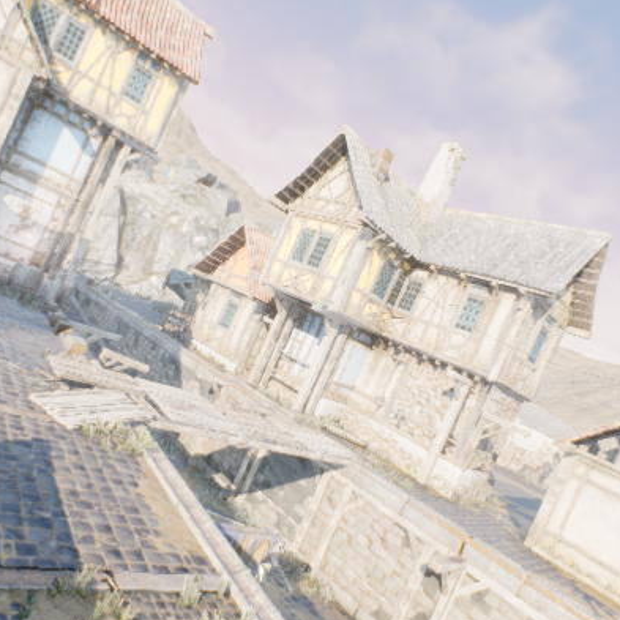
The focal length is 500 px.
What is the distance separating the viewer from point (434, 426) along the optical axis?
56.6 feet

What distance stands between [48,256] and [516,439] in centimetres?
2951

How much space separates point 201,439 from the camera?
18458mm

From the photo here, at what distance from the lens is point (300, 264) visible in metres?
18.4

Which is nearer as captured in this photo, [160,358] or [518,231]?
[518,231]

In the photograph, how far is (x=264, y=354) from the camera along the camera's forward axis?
19.7 metres

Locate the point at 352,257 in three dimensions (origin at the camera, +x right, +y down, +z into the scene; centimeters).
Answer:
(140, -172, 1697)

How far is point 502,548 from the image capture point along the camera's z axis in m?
12.9

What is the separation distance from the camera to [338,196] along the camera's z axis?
18.2 m

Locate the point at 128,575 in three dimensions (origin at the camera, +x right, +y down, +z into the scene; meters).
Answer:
(-1.90, 2.77, 5.14)

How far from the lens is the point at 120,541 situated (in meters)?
5.68

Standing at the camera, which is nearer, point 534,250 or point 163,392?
point 163,392

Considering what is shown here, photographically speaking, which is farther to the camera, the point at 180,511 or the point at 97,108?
the point at 97,108

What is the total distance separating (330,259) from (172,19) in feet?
38.7

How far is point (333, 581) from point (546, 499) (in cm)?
646

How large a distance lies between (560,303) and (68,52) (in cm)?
1916

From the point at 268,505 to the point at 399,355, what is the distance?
7162 mm

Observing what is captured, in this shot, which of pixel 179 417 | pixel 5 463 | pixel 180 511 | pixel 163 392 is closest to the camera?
pixel 5 463

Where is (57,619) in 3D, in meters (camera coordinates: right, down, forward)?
(-2.17, 2.66, 4.20)

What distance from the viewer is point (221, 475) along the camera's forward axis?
1762 cm

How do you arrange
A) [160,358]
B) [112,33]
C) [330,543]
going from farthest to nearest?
[160,358] → [112,33] → [330,543]

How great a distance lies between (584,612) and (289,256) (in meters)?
13.5

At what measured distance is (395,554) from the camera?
42.5 ft
